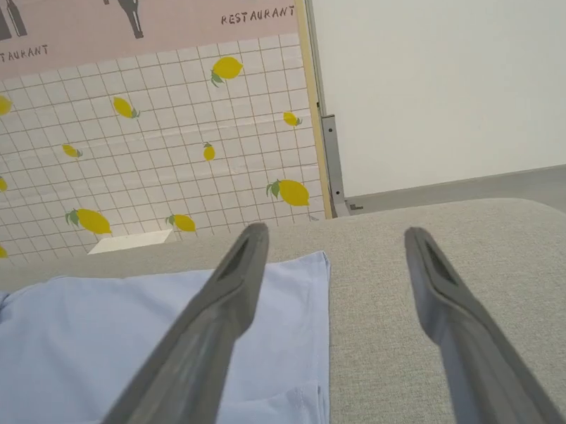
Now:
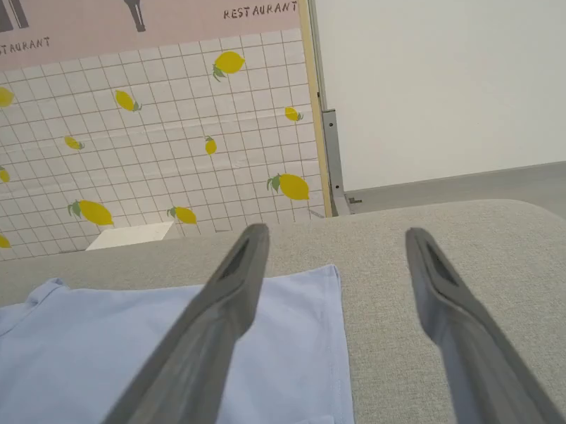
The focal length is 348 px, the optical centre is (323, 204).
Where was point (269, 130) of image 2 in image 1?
[267, 135]
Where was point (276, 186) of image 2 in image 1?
[275, 192]
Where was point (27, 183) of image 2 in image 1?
[24, 192]
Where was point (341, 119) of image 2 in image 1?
[340, 124]
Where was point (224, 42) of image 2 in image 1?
[222, 47]
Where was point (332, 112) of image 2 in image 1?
[331, 117]
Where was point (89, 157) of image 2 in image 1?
[87, 164]
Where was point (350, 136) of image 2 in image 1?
[350, 142]
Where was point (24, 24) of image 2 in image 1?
[22, 33]
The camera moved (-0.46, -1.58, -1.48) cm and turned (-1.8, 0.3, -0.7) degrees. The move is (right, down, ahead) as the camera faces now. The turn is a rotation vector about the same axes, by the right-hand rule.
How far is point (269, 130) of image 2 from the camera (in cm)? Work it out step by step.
Same point in image 1: (267, 135)
Lens distortion: small
Corrected for the turn = (267, 135) rotated by (1.8, -0.3, 0.7) degrees = (266, 123)
Parallax in y = 123 − 130 = -7 px, too small to triangulate
Depth ≈ 94.2 cm
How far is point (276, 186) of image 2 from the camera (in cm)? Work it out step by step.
Same point in image 1: (275, 192)
Lens distortion: small
Corrected for the turn = (275, 192) rotated by (1.8, -0.3, 0.7) degrees = (273, 180)
Parallax in y = 180 − 186 = -6 px, too small to triangulate
Depth ≈ 102.1 cm
